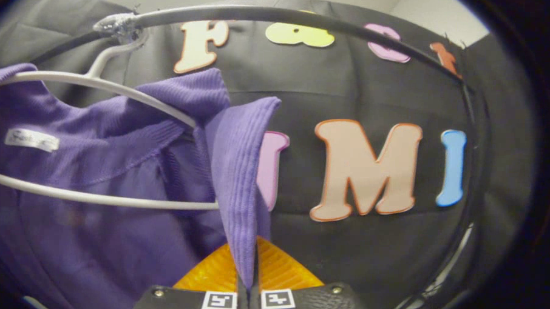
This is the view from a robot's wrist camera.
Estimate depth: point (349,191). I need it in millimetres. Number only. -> 464
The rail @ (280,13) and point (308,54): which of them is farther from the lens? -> point (308,54)
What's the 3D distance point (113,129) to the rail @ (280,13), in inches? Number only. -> 7.4
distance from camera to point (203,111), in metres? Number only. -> 0.153
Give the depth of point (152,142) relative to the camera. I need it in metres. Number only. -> 0.144
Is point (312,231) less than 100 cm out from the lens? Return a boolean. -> true
